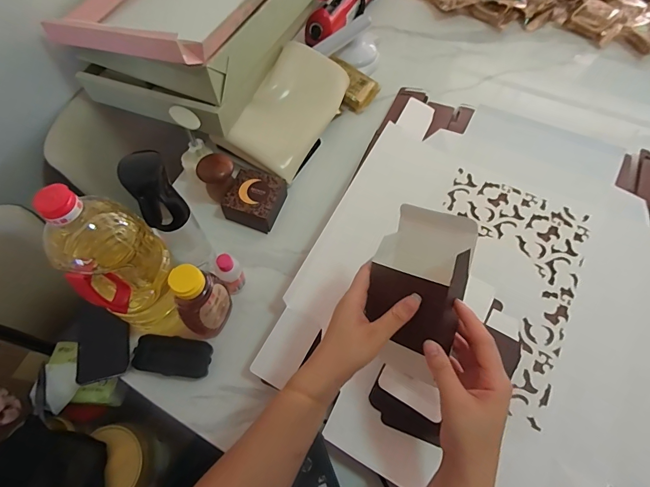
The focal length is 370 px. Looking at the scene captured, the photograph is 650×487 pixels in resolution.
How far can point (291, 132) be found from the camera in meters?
0.669

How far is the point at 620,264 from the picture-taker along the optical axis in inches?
22.81

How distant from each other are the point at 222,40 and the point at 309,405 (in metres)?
0.510

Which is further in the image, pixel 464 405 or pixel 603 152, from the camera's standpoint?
pixel 603 152

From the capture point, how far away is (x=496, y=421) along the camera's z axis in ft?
1.143

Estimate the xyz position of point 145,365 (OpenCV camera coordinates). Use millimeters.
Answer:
(-263, 179, 510)

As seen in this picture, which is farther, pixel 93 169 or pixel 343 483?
pixel 93 169

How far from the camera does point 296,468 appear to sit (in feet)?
1.225

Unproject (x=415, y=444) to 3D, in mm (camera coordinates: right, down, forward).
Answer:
(108, 246, 460)

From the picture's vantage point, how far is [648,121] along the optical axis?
29.59 inches

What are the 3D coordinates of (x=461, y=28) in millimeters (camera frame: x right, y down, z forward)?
(317, -507, 897)

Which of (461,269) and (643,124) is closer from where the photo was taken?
(461,269)

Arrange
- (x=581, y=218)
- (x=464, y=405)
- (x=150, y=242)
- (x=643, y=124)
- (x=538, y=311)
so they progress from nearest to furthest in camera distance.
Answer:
(x=464, y=405)
(x=150, y=242)
(x=538, y=311)
(x=581, y=218)
(x=643, y=124)

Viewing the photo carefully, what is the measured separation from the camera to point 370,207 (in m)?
0.610

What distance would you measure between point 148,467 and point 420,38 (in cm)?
103.3

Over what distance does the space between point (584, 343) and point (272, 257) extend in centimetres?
45.9

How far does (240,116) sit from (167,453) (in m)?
0.624

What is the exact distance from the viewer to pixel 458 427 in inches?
13.68

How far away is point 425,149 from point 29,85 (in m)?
0.729

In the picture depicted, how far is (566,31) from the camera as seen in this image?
2.908 feet

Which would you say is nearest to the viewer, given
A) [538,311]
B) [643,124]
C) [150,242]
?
[150,242]

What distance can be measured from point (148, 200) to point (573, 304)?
592 millimetres

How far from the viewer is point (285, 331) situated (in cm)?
51.8
